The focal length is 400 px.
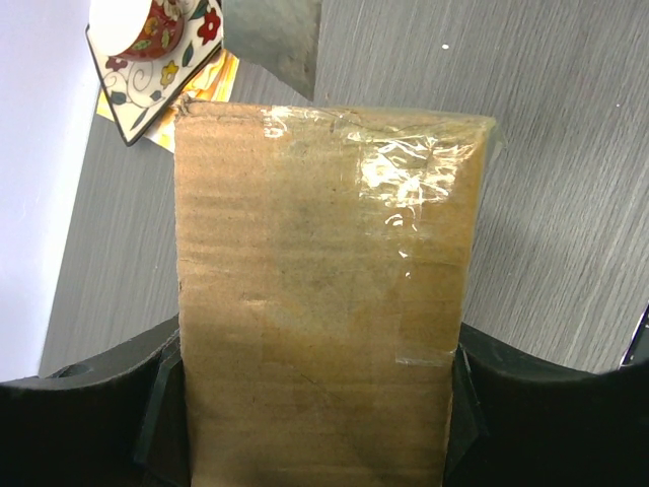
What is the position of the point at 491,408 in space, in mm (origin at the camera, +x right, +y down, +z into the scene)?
(13, 13, 32)

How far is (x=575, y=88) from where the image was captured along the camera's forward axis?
0.915 feet

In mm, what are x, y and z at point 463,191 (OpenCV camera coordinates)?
(26, -10, 75)

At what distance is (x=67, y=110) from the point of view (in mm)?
601

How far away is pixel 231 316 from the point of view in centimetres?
7.7

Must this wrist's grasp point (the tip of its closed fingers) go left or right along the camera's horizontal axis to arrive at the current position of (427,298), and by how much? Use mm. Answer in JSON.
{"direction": "right", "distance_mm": 23}

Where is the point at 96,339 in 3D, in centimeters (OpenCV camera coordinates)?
(-33.7, 13.8, 58.2)

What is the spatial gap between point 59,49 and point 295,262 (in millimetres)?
684

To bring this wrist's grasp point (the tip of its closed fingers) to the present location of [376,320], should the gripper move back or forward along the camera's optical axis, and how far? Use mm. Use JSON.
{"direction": "back", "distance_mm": 71}

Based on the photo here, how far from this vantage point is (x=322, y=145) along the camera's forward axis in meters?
0.073

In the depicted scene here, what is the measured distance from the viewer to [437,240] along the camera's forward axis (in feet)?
0.249

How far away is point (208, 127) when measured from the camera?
0.072m

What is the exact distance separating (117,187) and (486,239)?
1.643 feet

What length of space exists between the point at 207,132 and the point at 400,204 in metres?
0.038

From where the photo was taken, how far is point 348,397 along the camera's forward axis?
0.261ft

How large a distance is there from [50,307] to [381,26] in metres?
0.670

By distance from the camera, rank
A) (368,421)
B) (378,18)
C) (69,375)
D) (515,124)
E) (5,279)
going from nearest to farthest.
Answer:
1. (69,375)
2. (368,421)
3. (515,124)
4. (378,18)
5. (5,279)

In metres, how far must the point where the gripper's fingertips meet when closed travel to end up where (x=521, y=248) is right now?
0.209

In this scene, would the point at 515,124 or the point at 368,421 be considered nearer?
the point at 368,421

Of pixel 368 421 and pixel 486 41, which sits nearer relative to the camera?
pixel 368 421

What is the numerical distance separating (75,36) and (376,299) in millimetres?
703

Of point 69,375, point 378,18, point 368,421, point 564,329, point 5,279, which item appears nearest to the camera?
point 69,375

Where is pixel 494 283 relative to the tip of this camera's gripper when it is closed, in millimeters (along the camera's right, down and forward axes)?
(132, 11, 154)

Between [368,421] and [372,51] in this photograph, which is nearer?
[368,421]

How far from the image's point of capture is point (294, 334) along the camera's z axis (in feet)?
0.255

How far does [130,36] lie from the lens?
42.1cm

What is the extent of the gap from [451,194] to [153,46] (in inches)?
18.73
